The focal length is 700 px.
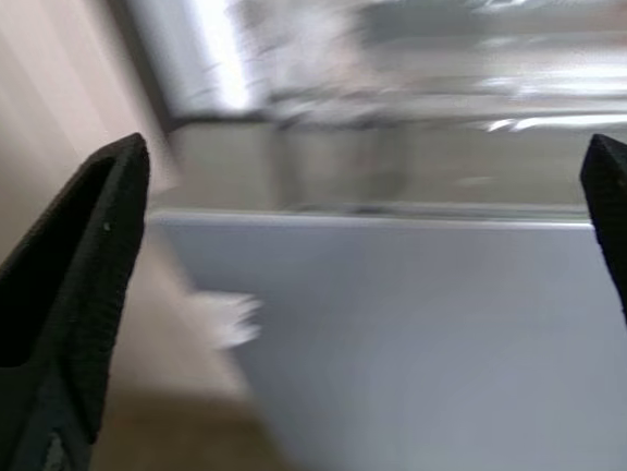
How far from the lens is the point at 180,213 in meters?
0.38

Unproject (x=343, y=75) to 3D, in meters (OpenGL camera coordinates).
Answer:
(0.015, 0.083, -0.363)

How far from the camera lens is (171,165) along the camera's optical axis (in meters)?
0.40

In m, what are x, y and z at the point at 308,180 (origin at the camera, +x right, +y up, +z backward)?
(-0.004, 0.030, -0.384)

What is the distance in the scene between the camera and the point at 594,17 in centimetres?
35.2

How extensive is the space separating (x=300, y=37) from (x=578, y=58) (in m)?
0.14

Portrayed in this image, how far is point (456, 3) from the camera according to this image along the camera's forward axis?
1.167 feet

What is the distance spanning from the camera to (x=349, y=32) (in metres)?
0.36

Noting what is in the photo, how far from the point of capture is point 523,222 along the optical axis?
14.18 inches

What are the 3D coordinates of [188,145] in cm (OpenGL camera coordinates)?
(-7.1, 5.1, -40.0)

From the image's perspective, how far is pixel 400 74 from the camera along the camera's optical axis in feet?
1.18

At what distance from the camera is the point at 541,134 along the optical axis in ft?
1.25

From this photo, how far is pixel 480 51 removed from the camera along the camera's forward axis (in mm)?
355
